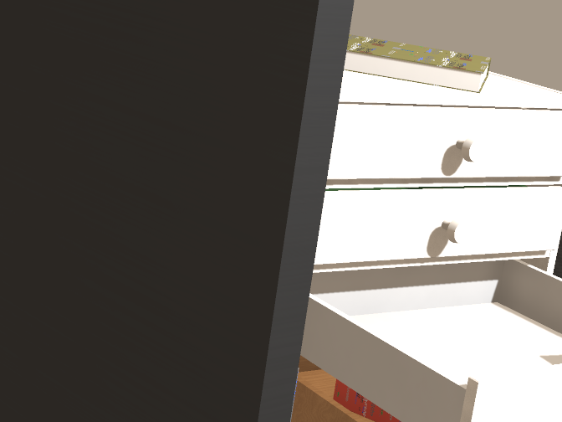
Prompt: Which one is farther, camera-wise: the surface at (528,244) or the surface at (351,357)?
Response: The surface at (528,244)

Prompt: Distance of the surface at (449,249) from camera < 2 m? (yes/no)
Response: Yes

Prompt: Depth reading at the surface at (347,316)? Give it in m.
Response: 1.14 m

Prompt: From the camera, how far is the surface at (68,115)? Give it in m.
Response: 0.61 m

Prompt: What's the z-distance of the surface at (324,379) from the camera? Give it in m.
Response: 1.37 m

